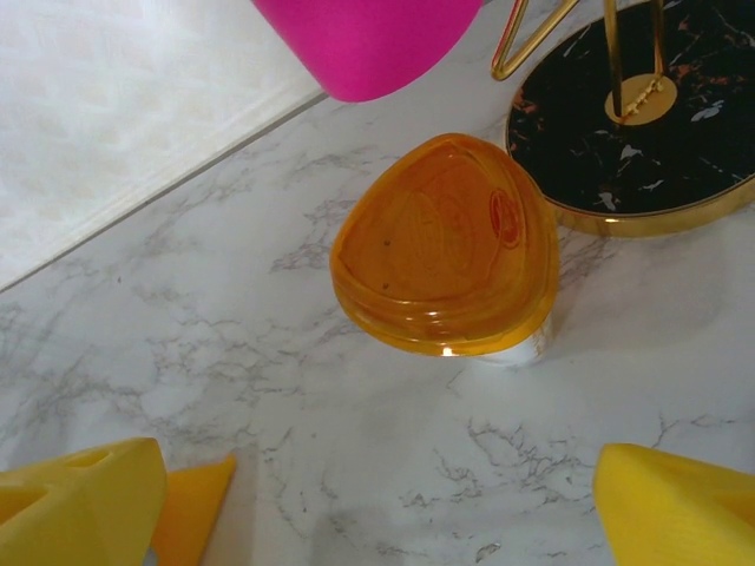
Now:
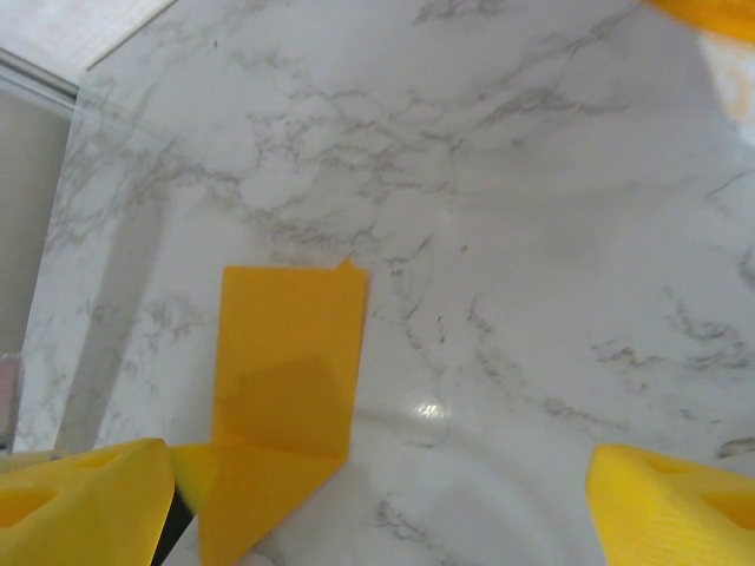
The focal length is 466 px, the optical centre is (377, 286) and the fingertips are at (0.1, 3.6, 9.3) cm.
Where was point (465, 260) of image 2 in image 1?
[315, 444]
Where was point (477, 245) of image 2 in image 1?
[322, 432]
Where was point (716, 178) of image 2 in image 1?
[449, 374]
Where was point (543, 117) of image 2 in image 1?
[354, 337]
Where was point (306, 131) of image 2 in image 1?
[195, 351]
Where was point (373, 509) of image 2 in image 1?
out of view
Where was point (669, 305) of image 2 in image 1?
[437, 460]
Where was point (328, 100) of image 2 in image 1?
[211, 327]
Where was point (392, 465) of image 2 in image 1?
out of view
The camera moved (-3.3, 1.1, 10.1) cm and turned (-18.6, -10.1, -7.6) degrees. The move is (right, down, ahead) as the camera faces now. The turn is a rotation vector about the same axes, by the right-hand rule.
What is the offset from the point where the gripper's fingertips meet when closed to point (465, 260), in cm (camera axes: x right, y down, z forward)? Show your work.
Same point in image 1: (315, 444)
Lens distortion: small
With the camera's turn undone = (315, 444) rotated by (18.6, 10.1, 7.6) degrees = (390, 283)
Parallax in x = 390 − 465 = -75 px
Pixels from centre = 390 − 377 = 13 px
Depth = (focal length × move right − pixels from centre × move ahead) ÷ parallax = (466 × (-3.3) − 13 × 10.1) ÷ (-75) = (-1537.8 − 131.3) ÷ (-75) = -1669.1 ÷ (-75) = 22.3 cm
Right of the camera = (x − centre x) × depth ÷ focal length = (465 − 377) × 22.3 ÷ 466 = 4.2 cm
Down from the camera = (y − centre y) × depth ÷ focal length = (260 − 286) × 22.3 ÷ 466 = -1.2 cm
Offset = (right, down, depth) − fingertips = (4.2, -1.2, 22.3) − (0.1, 3.6, 9.3) = (4.1, -4.8, 13.0) cm
Between the fingers? no
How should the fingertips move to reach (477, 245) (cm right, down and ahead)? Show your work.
Same point in image 1: (322, 432)
Lens distortion: small
With the camera's turn undone = (322, 432) rotated by (18.6, 10.1, 7.6) degrees = (397, 273)
Parallax in x = 397 − 477 = -80 px
Pixels from centre = 397 − 377 = 20 px
Depth = (focal length × move right − pixels from centre × move ahead) ÷ parallax = (466 × (-3.3) − 20 × 10.1) ÷ (-80) = (-1537.8 − 202) ÷ (-80) = -1739.8 ÷ (-80) = 21.7 cm
Right of the camera = (x − centre x) × depth ÷ focal length = (477 − 377) × 21.7 ÷ 466 = 4.7 cm
Down from the camera = (y − centre y) × depth ÷ focal length = (245 − 286) × 21.7 ÷ 466 = -1.9 cm
Offset = (right, down, depth) − fingertips = (4.7, -1.9, 21.7) − (0.1, 3.6, 9.3) = (4.6, -5.5, 12.4) cm
Between the fingers? no
